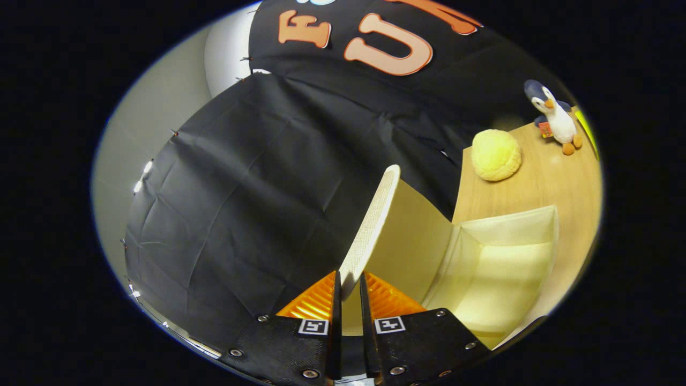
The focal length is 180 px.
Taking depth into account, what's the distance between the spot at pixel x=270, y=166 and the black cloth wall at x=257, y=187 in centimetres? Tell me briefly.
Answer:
Estimated: 11.1 cm.
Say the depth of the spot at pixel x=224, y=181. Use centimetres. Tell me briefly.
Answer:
Roughly 58.2 cm.
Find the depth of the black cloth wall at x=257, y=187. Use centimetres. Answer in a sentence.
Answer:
The depth is 61.4 cm.
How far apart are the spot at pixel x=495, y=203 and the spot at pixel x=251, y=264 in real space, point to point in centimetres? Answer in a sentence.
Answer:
It's about 85.0 cm.
